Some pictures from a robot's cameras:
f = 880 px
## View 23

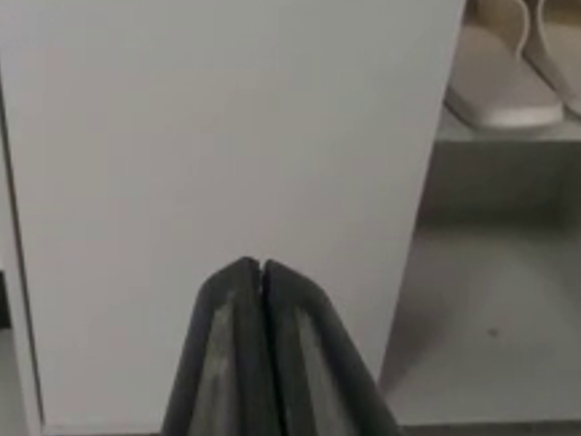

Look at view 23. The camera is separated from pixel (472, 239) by 960 millimetres.
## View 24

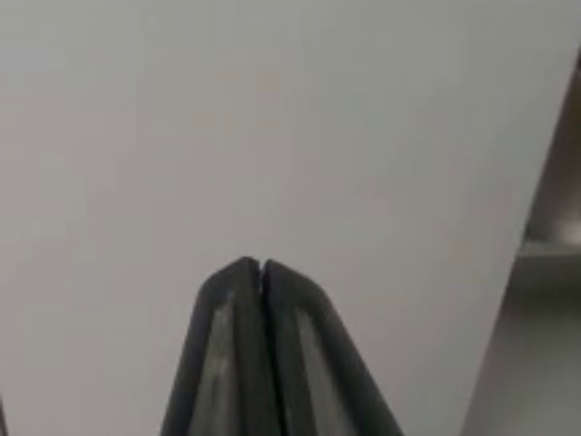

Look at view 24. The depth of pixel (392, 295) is 485 millimetres.
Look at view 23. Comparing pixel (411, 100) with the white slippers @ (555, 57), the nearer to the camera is pixel (411, 100).
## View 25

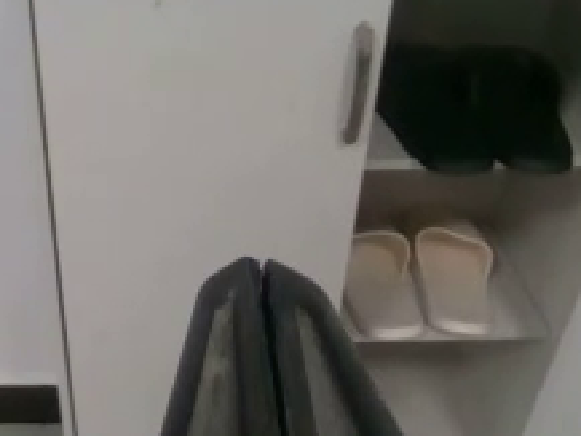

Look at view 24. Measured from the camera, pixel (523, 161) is 450 millimetres away.
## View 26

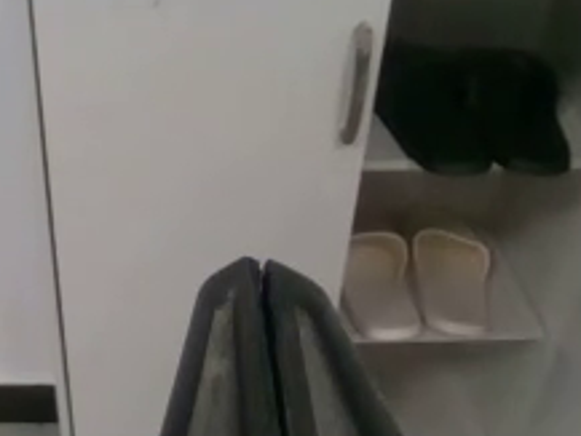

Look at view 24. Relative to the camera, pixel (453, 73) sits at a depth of 417 millimetres.
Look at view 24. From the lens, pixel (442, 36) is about 406 millimetres away.
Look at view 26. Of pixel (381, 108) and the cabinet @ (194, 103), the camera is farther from pixel (381, 108).
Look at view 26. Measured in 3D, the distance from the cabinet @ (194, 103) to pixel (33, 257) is 480 millimetres.
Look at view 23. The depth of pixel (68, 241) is 585 millimetres.
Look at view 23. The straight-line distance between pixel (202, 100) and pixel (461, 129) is 215 millimetres.
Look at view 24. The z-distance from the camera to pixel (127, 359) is 483 millimetres.
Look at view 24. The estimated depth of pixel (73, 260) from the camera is 439 millimetres.
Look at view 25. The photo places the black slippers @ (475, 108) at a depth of 915 millimetres.
